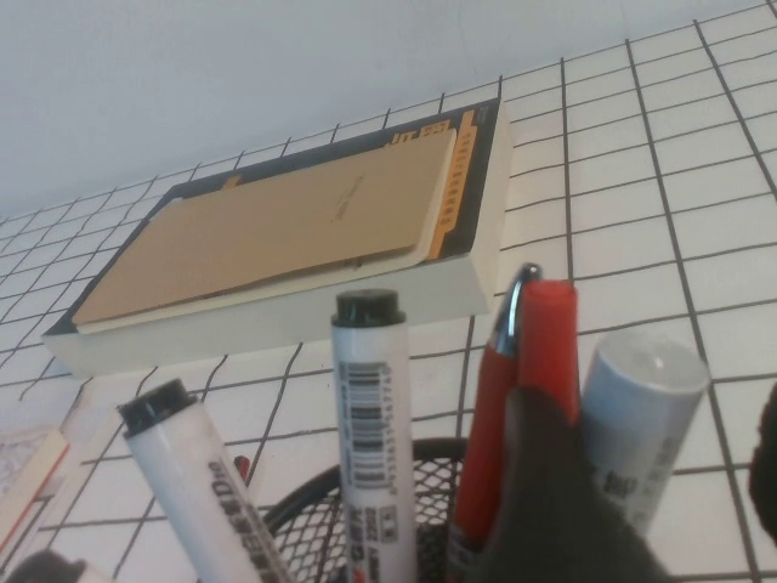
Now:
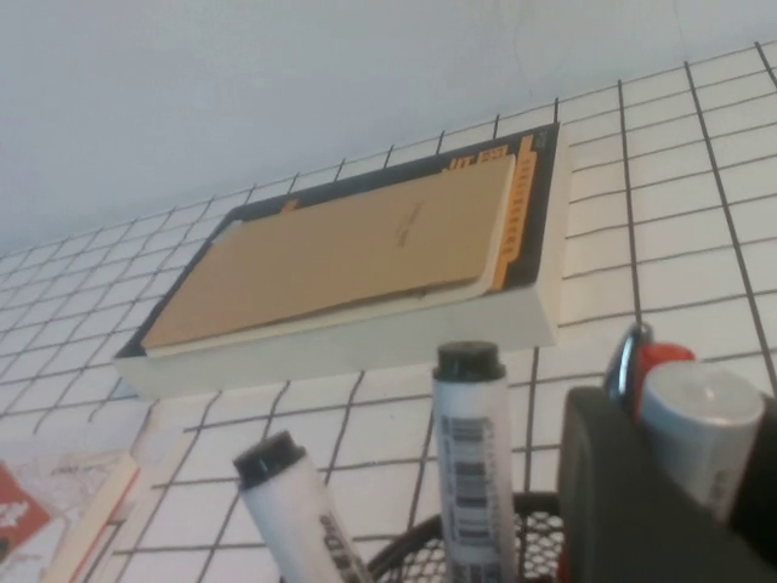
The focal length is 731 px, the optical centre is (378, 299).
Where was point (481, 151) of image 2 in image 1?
[423, 126]
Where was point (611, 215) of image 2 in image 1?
[549, 188]
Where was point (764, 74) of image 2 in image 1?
[701, 51]
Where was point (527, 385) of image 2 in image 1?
[462, 352]
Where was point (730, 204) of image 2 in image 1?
[663, 175]
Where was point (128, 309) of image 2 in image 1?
[64, 289]
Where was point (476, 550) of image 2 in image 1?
[371, 493]
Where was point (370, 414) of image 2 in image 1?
[307, 385]
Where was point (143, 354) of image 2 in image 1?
[74, 330]
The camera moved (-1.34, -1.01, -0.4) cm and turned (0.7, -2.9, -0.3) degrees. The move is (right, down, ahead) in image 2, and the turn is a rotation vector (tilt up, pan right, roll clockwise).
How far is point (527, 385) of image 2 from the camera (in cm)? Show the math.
Match in image 1: (462, 352)
Lens distortion: small
Corrected for the turn = (462, 352) rotated by (-0.7, 2.9, 0.3) degrees = (500, 362)
Parallax in x = 500 − 527 = -27 px
Pixels from centre = 500 − 378 = 122 px
Depth = (focal length × move right − pixels from centre × move ahead) ÷ parallax = (731 × (-1.34) − 122 × (-0.4)) ÷ (-27) = (-979.54 − (-48.8)) ÷ (-27) = -930.74 ÷ (-27) = 34.5 cm
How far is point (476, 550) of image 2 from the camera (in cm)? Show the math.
Match in image 1: (371, 493)
Lens distortion: small
Corrected for the turn = (371, 493) rotated by (-0.7, 2.9, 0.3) degrees = (407, 503)
Parallax in x = 407 − 476 = -69 px
Pixels from centre = 407 − 378 = 29 px
Depth = (focal length × move right − pixels from centre × move ahead) ÷ parallax = (731 × (-1.34) − 29 × (-0.4)) ÷ (-69) = (-979.54 − (-11.6)) ÷ (-69) = -967.94 ÷ (-69) = 14.0 cm
